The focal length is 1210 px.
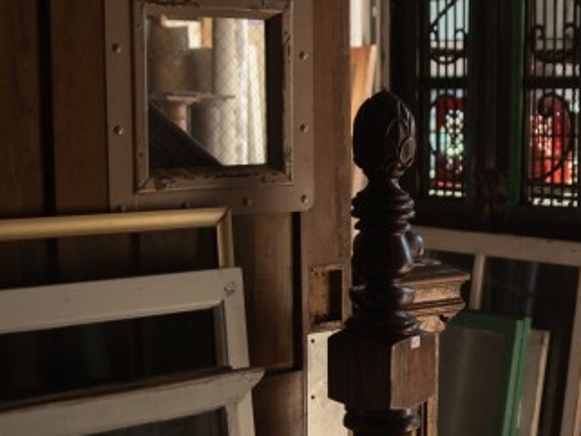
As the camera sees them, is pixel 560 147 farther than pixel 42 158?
Yes

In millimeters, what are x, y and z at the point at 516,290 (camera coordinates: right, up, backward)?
(827, -265, -4372)

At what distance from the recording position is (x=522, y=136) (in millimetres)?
4375

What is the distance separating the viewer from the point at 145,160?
217 centimetres

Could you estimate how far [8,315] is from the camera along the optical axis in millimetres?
1960

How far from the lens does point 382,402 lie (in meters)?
2.15

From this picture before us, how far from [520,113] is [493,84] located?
0.16 m

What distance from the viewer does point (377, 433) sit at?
7.17 feet

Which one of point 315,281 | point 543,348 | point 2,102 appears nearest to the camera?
point 2,102

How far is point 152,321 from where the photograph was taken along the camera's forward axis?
2197 millimetres

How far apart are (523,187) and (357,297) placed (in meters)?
2.32

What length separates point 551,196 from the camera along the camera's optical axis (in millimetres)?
4313

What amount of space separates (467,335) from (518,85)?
0.93 metres

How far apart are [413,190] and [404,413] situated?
9.00 ft

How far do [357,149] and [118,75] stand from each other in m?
0.43

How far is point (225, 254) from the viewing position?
7.33ft

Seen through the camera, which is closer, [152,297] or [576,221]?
[152,297]

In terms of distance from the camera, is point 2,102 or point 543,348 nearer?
point 2,102

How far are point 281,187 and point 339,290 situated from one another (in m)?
0.26

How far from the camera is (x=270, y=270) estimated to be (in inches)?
92.3

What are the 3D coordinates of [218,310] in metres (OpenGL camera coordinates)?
(-0.13, -0.16, -2.19)

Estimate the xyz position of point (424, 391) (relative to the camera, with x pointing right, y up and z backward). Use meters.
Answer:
(0.25, -0.32, -2.22)

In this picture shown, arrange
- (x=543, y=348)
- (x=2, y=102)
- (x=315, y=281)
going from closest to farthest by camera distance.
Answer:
(x=2, y=102)
(x=315, y=281)
(x=543, y=348)
